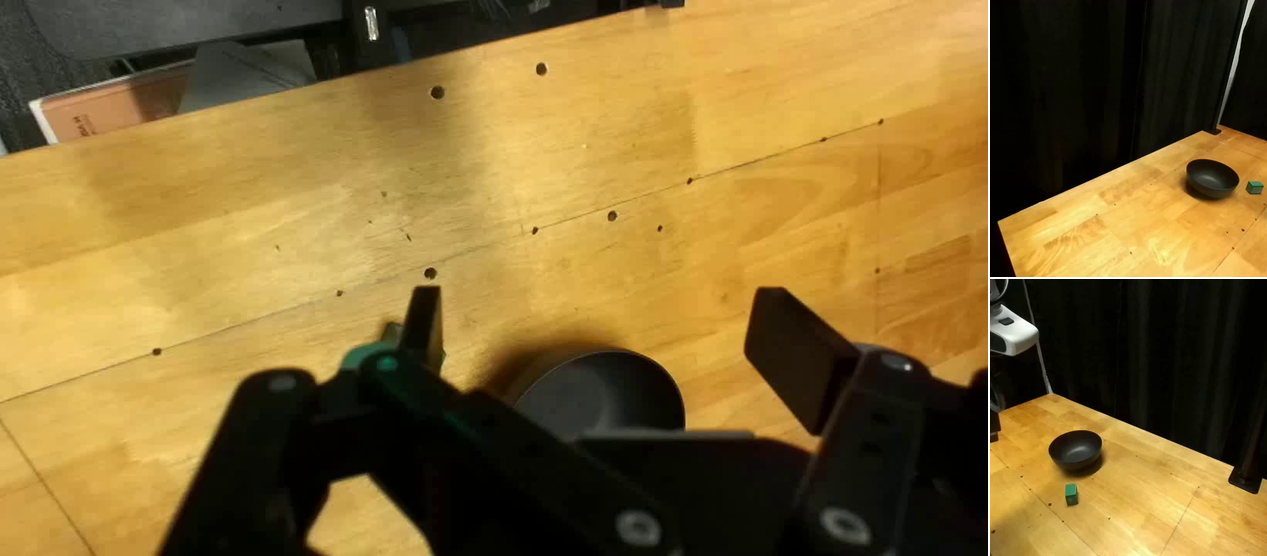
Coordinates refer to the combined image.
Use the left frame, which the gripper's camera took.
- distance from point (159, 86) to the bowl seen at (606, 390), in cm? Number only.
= 70.8
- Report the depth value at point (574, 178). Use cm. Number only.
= 47.6
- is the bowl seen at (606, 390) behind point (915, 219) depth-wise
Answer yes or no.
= no
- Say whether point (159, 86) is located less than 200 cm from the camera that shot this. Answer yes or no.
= yes
